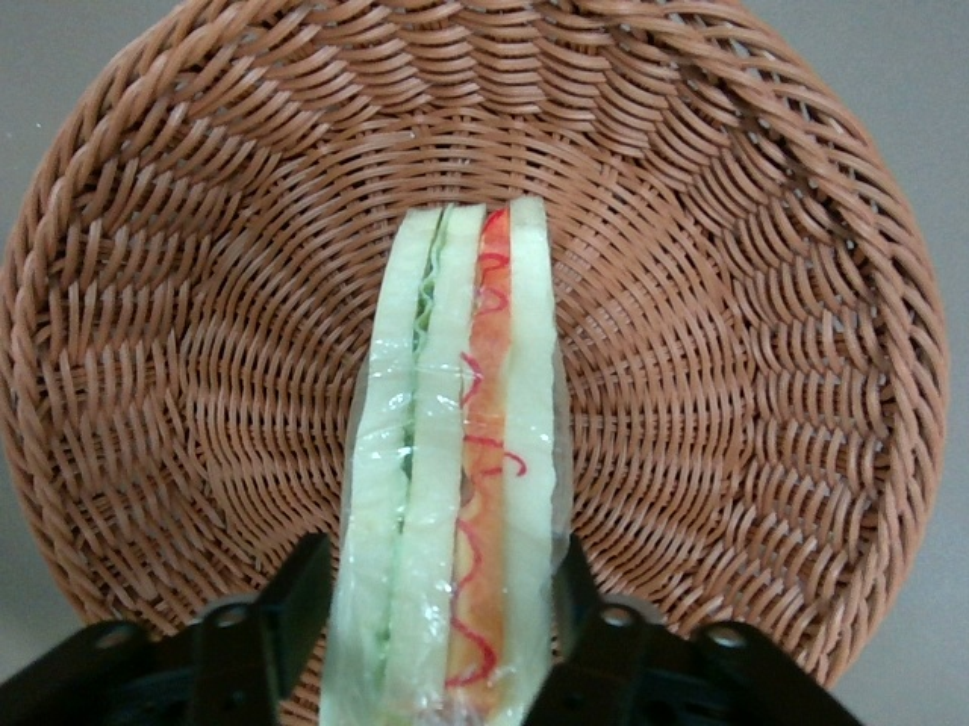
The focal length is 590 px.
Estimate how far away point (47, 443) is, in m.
0.19
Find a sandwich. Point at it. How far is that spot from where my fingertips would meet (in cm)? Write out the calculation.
Where the fingertips would meet: at (445, 559), depth: about 16.3 cm
Sandwich: at (454, 439), depth: about 14.2 cm
Forward = object depth - fingertip depth = 14.2 - 16.3 = -2.1 cm
Right of the fingertips: about 0.4 cm
Down from the fingertips: about -3.6 cm
Straight-line distance = sqrt(forward^2 + right^2 + down^2) = sqrt((-2.1)^2 + 0.4^2 + (-3.6)^2) = 4.2 cm
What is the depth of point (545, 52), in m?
0.17
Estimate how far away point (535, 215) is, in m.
0.18
